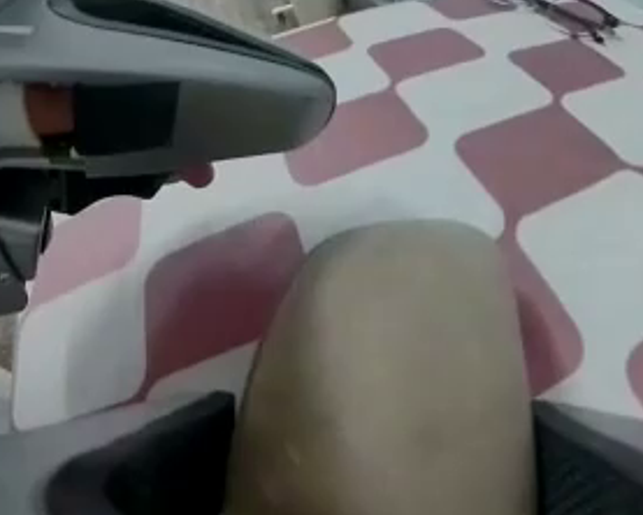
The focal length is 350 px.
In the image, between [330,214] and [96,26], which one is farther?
[330,214]

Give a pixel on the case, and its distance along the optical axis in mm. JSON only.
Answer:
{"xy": [374, 404], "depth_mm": 68}

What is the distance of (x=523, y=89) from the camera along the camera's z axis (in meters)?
0.19

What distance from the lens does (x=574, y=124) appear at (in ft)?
0.54

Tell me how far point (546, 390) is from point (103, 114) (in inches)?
6.39

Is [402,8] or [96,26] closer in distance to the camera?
[96,26]

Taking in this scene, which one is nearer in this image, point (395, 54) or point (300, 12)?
point (395, 54)

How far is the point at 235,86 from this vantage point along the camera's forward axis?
92 millimetres

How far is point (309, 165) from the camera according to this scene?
0.19 m

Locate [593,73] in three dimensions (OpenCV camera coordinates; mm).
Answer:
(192, -132, 185)

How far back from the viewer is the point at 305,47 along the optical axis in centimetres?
27.2

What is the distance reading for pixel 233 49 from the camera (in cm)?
9.6

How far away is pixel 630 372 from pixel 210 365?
0.553 feet

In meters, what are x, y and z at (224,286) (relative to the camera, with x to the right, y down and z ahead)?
(-0.046, 0.014, 0.164)

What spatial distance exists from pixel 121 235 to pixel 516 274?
212mm

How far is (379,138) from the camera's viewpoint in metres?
0.19

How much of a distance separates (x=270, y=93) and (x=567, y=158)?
0.516 feet

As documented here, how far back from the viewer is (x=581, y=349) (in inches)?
4.36
